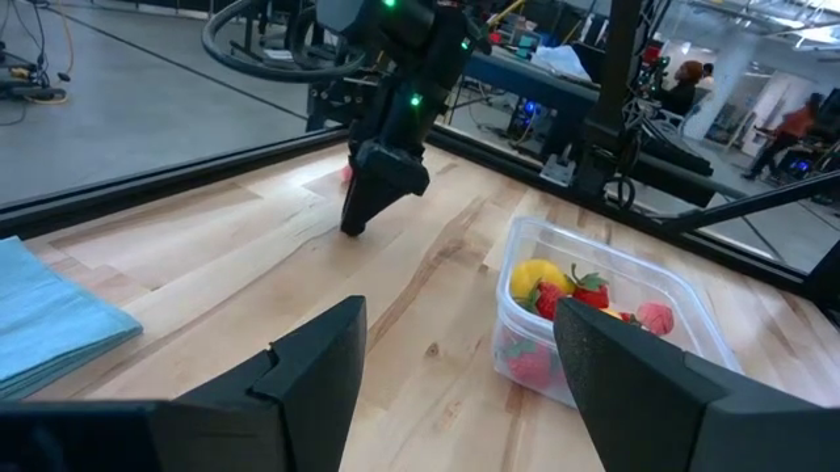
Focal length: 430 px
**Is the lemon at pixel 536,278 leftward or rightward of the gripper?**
The lemon at pixel 536,278? right.

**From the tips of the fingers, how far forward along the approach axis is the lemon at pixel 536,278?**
Roughly 0.257 m.

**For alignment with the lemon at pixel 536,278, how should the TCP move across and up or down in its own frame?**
Shift 0.091 m right and 0.109 m down.

